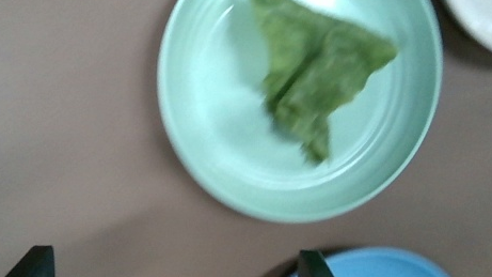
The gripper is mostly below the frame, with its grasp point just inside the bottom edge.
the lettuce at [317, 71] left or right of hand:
Right
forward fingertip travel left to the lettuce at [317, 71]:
11.4 cm
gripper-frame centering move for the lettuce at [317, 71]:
Right: 8.5 cm, up: 8.0 cm
